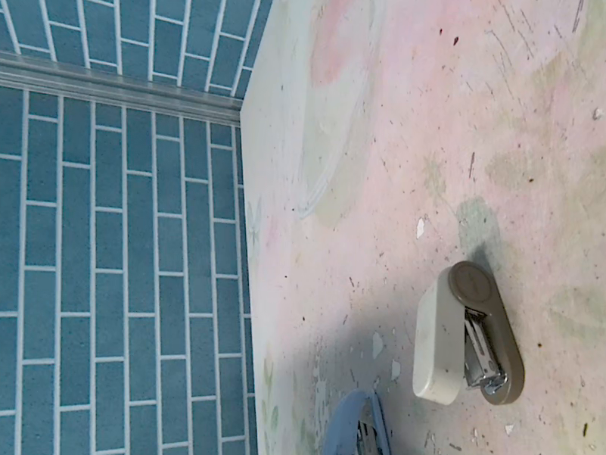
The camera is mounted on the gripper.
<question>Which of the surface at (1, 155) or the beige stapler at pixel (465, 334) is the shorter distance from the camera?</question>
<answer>beige stapler at pixel (465, 334)</answer>
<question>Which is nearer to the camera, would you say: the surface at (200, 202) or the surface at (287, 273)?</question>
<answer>surface at (287, 273)</answer>
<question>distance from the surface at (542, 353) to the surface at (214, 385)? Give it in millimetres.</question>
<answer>726</answer>
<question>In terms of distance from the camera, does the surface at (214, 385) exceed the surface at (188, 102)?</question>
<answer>No</answer>
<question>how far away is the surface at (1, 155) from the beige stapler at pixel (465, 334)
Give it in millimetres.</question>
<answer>843</answer>
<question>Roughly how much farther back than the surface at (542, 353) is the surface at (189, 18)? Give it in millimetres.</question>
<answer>649</answer>
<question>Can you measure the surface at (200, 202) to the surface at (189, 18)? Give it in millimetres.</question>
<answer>258</answer>
